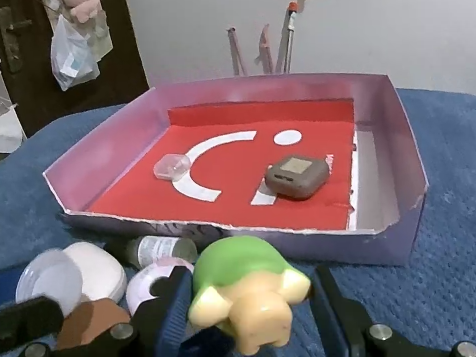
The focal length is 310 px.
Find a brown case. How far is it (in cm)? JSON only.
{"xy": [296, 176], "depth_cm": 25.2}
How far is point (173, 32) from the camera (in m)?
1.332
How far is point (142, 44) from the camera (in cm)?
141.5
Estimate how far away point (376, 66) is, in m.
1.167
